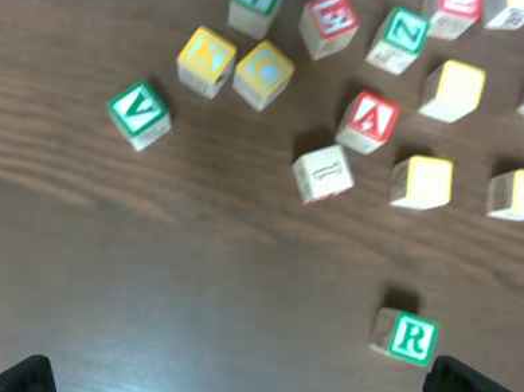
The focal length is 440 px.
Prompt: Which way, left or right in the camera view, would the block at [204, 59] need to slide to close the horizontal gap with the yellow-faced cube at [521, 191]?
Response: right

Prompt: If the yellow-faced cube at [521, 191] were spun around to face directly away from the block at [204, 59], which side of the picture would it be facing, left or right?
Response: right

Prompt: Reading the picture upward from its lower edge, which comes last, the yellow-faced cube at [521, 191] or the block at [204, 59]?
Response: the block

